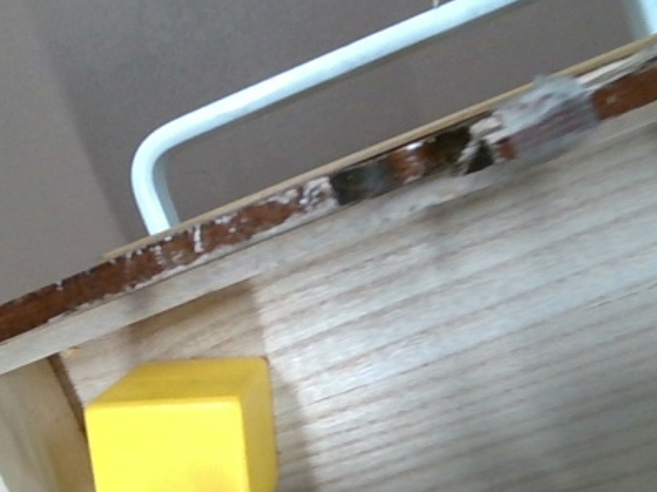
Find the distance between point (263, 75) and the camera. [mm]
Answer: 335 millimeters.
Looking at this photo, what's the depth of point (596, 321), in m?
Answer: 0.228 meters.
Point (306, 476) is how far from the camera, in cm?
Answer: 24.2 centimeters.
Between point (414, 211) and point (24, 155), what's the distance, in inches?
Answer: 9.8 inches.
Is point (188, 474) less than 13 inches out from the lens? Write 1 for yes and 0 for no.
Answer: 1
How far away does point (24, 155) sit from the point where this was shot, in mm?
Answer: 347 millimeters.
